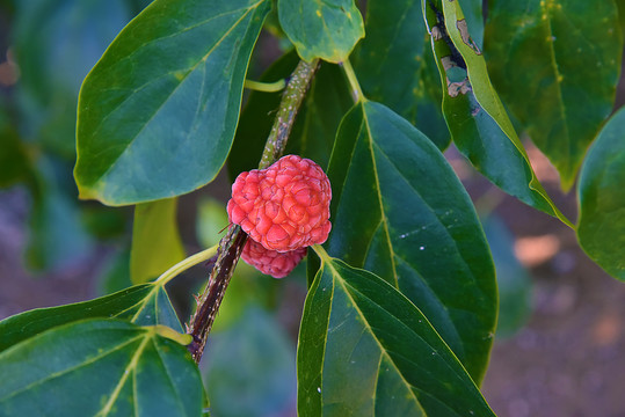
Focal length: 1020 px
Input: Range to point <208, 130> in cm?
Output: 26.3 cm from the camera.
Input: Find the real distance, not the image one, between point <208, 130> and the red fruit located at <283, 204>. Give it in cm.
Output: It's about 2.8 cm.
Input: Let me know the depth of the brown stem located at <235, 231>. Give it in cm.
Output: The camera is 26.3 cm from the brown stem located at <235, 231>.
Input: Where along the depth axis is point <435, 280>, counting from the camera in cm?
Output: About 27.0 cm from the camera.
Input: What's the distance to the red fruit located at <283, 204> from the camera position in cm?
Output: Somewhere near 26.0 cm.
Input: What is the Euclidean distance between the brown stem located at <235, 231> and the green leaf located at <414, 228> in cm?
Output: My estimate is 4.8 cm.
